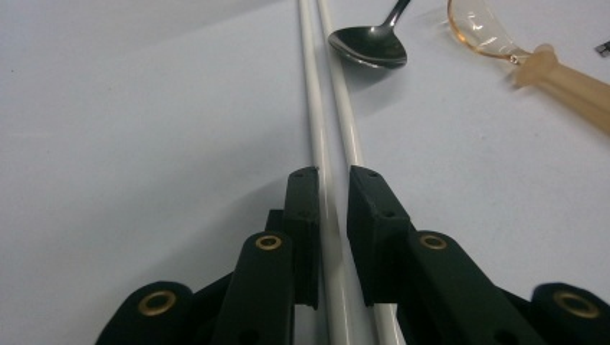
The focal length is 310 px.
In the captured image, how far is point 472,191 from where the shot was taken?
131mm

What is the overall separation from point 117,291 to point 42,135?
0.236 feet

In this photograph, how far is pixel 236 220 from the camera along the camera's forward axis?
0.384 feet

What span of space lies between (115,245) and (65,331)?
29 millimetres

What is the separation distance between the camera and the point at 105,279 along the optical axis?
0.105 metres

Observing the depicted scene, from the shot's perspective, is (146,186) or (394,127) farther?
(394,127)

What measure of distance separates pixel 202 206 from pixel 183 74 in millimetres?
64

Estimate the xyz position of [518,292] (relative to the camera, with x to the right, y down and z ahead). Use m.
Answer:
(0.077, 0.044, 0.112)

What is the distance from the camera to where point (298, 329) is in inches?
3.66

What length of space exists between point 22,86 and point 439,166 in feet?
0.596

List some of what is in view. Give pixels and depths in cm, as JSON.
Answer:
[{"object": "amber plastic spoon", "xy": [568, 79], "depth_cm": 14.6}, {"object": "metal spoon", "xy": [371, 46], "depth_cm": 13.8}]

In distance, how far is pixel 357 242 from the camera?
0.085m

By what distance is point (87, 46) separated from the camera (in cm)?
14.3

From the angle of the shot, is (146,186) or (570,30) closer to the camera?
(146,186)

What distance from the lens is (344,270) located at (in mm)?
95

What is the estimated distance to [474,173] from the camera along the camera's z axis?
0.135 m

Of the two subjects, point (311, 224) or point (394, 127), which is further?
point (394, 127)

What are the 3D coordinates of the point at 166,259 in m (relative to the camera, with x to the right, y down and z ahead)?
(-0.049, 0.031, 0.109)
